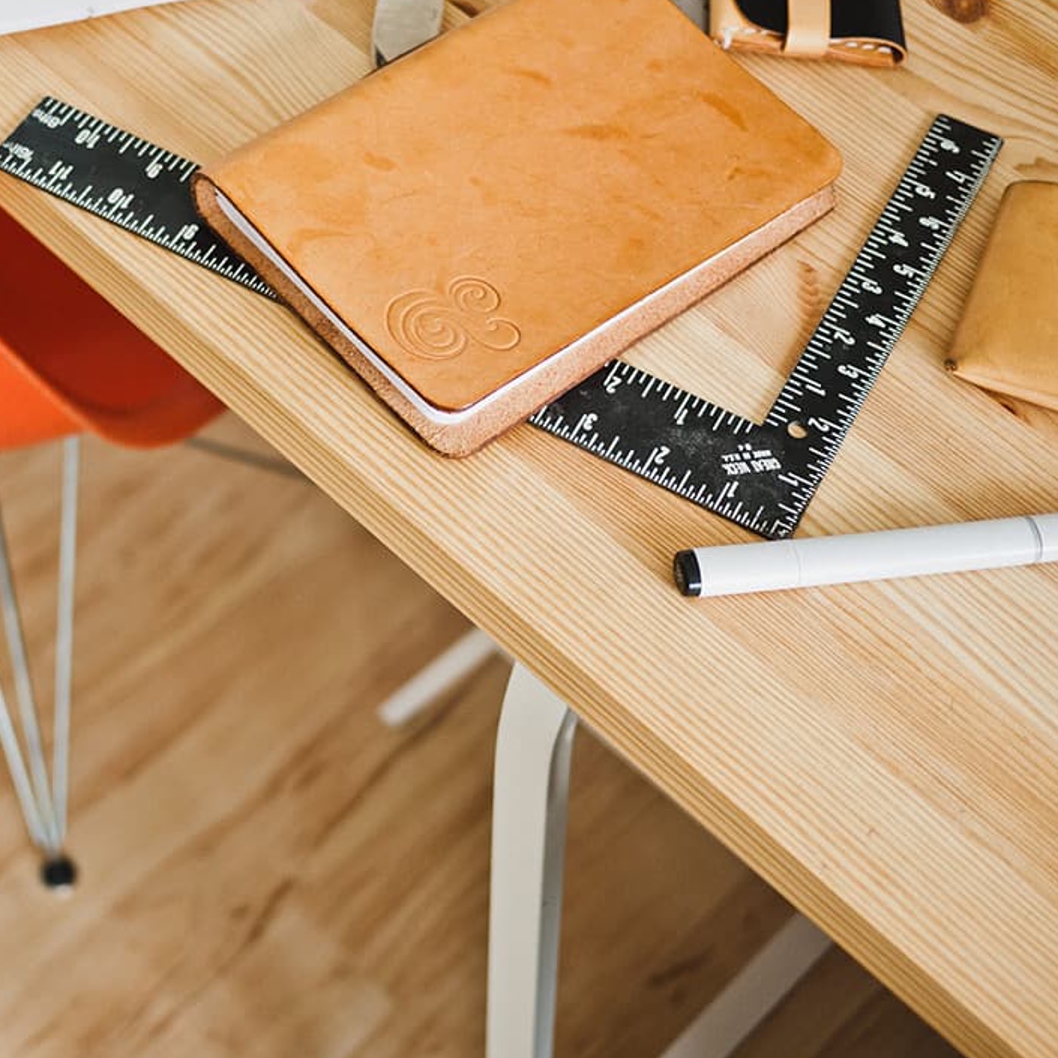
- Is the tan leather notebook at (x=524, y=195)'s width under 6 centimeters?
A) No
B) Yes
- A) No
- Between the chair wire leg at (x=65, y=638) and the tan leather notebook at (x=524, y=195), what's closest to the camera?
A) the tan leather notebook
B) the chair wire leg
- A) the tan leather notebook
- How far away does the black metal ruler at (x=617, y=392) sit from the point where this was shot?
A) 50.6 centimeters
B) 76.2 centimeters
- B) 76.2 centimeters
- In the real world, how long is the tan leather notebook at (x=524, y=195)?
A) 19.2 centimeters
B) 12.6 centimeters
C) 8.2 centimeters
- A) 19.2 centimeters
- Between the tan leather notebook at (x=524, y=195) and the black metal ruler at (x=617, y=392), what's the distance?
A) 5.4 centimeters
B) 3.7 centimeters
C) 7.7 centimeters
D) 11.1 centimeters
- C) 7.7 centimeters
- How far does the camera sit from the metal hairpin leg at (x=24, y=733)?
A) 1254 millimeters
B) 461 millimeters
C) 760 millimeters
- A) 1254 millimeters
